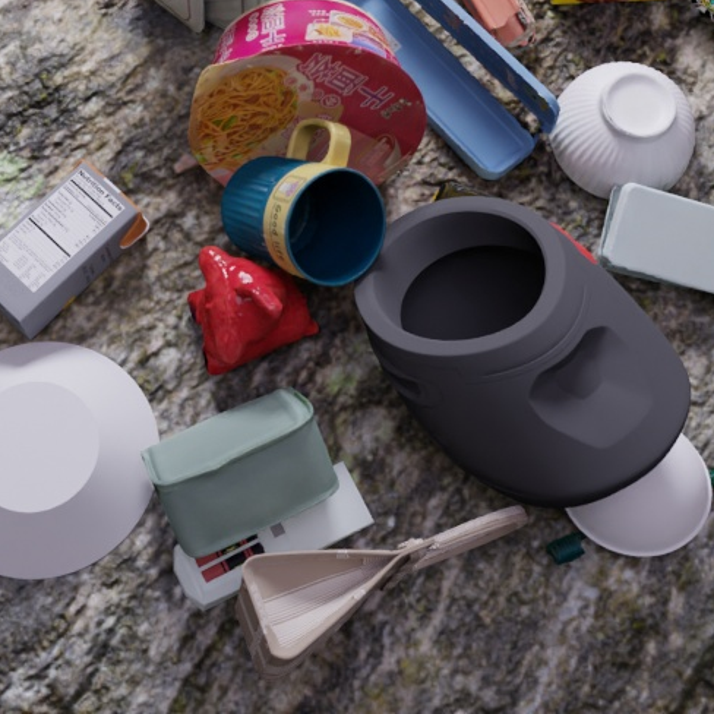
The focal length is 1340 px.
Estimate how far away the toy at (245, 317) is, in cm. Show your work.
Opposite edges: (207, 246), (255, 360)
True size ≈ 9.0 cm
Size in the image = √((255 − 207)² + (360 − 246)²) = 124 px
Depth = focal length × true size / size in the image = 1340 × 9.0 / 124 = 97.3 cm
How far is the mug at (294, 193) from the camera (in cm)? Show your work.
Opposite edges: (315, 118), (315, 285)
True size ≈ 12.1 cm
Size in the image = 285 − 118 = 167 px
Depth = focal length × true size / size in the image = 1340 × 12.1 / 167 = 97.1 cm
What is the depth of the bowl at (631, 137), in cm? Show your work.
Opposite edges: (548, 135), (695, 134)
True size ≈ 11.8 cm
Size in the image = √((695 − 548)² + (135 − 134)²) = 147 px
Depth = focal length × true size / size in the image = 1340 × 11.8 / 147 = 107.6 cm
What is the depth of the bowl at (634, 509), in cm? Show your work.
Opposite edges: (585, 536), (703, 459)
True size ≈ 10.1 cm
Size in the image = √((703 − 585)² + (536 − 459)²) = 141 px
Depth = focal length × true size / size in the image = 1340 × 10.1 / 141 = 96.0 cm
